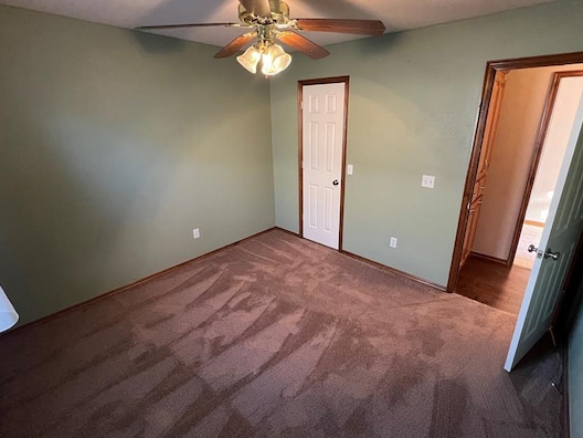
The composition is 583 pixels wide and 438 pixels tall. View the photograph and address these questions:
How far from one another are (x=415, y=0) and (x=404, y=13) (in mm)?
246

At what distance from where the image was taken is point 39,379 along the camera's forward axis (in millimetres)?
1918

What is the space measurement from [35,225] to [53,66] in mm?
1168

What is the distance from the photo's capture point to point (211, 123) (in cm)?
304

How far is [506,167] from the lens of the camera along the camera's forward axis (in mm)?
2977

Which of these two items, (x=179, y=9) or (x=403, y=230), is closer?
(x=179, y=9)

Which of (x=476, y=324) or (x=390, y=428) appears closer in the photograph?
(x=390, y=428)

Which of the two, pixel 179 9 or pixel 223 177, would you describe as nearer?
pixel 179 9

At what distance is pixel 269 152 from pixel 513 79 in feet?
9.09

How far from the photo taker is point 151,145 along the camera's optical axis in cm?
267

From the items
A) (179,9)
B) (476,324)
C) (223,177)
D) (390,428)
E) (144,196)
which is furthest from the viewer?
(223,177)

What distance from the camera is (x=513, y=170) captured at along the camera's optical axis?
9.63 ft

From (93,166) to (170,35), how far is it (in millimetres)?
1325

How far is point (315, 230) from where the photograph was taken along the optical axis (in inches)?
145

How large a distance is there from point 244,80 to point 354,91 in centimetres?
129

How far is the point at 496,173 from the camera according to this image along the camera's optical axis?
306 cm

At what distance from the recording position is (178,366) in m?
1.98

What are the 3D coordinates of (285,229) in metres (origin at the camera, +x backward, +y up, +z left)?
(-4.07, -0.14, 0.07)

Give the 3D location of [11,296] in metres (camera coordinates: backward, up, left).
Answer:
(-2.23, -0.57, 2.08)

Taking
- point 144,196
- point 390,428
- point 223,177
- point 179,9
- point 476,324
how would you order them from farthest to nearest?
point 223,177, point 144,196, point 476,324, point 179,9, point 390,428

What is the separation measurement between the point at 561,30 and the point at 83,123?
11.1ft

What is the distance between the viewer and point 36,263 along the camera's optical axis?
2.29 metres

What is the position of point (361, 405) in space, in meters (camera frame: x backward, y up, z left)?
(-1.69, -1.07, -0.41)
